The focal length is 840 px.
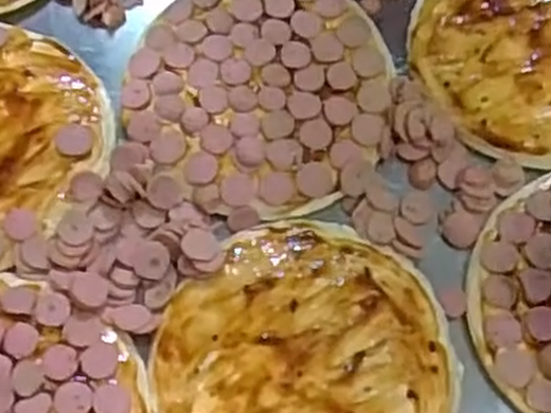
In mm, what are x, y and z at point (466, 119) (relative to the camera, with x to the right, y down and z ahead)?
(144, -66, 634)

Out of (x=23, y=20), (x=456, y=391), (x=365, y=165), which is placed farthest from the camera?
(x=23, y=20)

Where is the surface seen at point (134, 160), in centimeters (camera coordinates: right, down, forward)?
(-10.4, -3.4, 61.5)

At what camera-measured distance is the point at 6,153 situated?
61.4 cm

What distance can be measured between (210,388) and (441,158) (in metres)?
0.242

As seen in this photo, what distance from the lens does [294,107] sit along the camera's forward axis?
628 millimetres

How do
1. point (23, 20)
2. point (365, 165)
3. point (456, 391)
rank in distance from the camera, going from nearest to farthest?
point (456, 391)
point (365, 165)
point (23, 20)

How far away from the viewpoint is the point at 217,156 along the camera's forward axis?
0.611 metres

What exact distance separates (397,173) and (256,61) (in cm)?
13.7

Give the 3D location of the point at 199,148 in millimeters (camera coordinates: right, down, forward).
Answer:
(-56, -42, 614)

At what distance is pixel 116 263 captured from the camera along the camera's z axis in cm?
58.5

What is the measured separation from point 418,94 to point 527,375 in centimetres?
21.9

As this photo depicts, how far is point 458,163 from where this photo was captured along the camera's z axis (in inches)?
24.77

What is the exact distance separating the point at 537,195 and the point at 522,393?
0.456 ft

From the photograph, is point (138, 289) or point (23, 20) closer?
point (138, 289)

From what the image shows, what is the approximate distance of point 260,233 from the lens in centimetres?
60.1

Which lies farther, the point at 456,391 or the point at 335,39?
the point at 335,39

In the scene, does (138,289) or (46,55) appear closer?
(138,289)

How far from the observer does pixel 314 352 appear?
55.5 centimetres

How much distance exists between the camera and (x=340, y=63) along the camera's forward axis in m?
0.644

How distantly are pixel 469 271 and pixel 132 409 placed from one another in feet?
0.815

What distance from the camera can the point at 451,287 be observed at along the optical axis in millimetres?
596

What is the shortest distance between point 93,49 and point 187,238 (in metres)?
0.194
